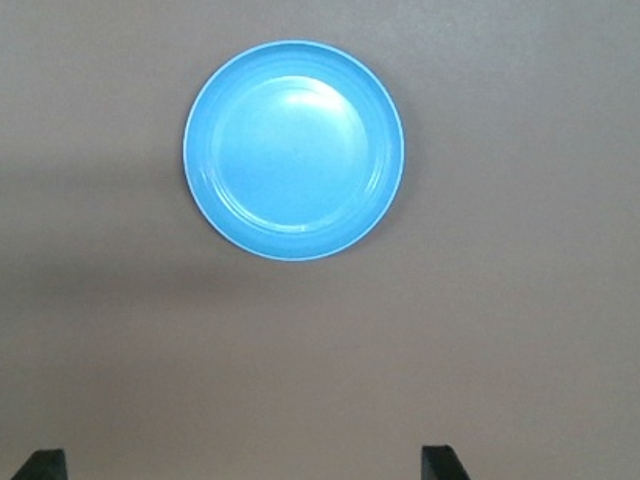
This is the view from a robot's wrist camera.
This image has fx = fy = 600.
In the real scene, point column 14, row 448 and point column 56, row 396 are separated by 8.2 centimetres, point to point.
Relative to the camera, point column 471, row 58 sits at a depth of 54.6 centimetres.
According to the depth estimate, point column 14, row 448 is 63.1 centimetres from the camera.
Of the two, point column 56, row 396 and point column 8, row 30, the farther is point column 56, row 396.
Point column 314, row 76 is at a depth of 54.0 centimetres.
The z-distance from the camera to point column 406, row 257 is 59.1 centimetres.
